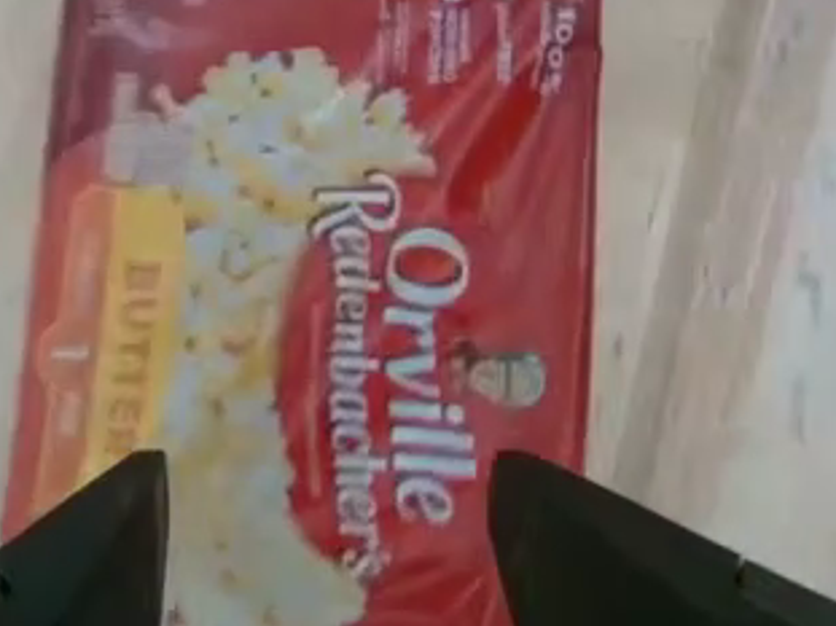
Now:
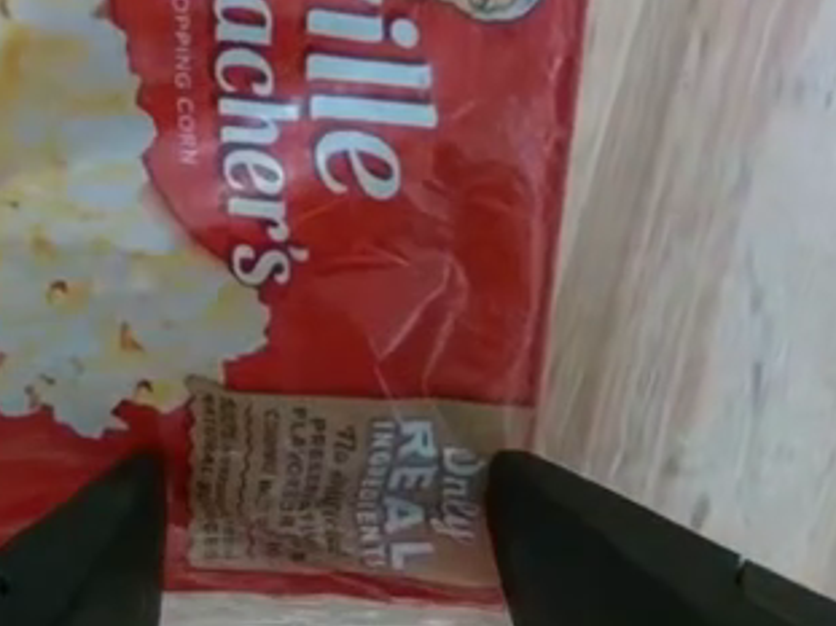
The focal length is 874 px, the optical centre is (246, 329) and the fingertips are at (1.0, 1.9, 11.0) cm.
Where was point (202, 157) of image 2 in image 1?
[324, 492]
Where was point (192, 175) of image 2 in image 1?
[317, 505]
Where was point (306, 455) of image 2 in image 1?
out of view
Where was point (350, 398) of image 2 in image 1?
out of view
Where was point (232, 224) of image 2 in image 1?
[342, 538]
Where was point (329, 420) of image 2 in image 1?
out of view
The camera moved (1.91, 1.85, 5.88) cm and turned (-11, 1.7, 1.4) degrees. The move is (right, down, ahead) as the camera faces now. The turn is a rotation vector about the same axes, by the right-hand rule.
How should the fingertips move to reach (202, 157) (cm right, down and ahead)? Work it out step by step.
Match in image 1: (324, 492)
Lens distortion: small
With the camera's turn undone = (324, 492) rotated by (11, -1.7, -1.4) degrees = (299, 321)
Parallax in y = 321 - 157 = 164 px
Pixels from centre = 321 - 329 = -8 px
Depth = (focal length * move down - pixels from centre * move ahead) / parallax = (874 * 1.85 - (-8) * 5.88) / 164 = (1616.9 - (-47.04)) / 164 = 1663.94 / 164 = 10.1 cm
Right of the camera = (x - centre x) * depth / focal length = (202 - 246) * 10.1 / 874 = -0.5 cm
Down from the camera = (y - centre y) * depth / focal length = (157 - 329) * 10.1 / 874 = -2.0 cm
From the fingertips = (right, down, depth) - fingertips = (-0.5, -2.0, 10.1) - (1.0, 1.9, 11.0) = (-1.5, -3.9, -0.9) cm
Would closing now pinch that exact spot? no
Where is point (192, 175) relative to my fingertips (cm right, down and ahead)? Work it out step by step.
Match in image 1: (317, 505)
Lens distortion: small
With the camera's turn undone = (317, 505) rotated by (11, -1.7, -1.4) degrees = (292, 333)
Parallax in y = 333 - 175 = 158 px
Pixels from centre = 333 - 329 = 4 px
Depth = (focal length * move down - pixels from centre * move ahead) / parallax = (874 * 1.85 - 4 * 5.88) / 158 = (1616.9 - 23.52) / 158 = 1593.38 / 158 = 10.1 cm
Right of the camera = (x - centre x) * depth / focal length = (192 - 246) * 10.1 / 874 = -0.6 cm
Down from the camera = (y - centre y) * depth / focal length = (175 - 329) * 10.1 / 874 = -1.8 cm
From the fingertips = (right, down, depth) - fingertips = (-0.6, -1.8, 10.1) - (1.0, 1.9, 11.0) = (-1.6, -3.7, -0.9) cm
Would closing now pinch that exact spot? no
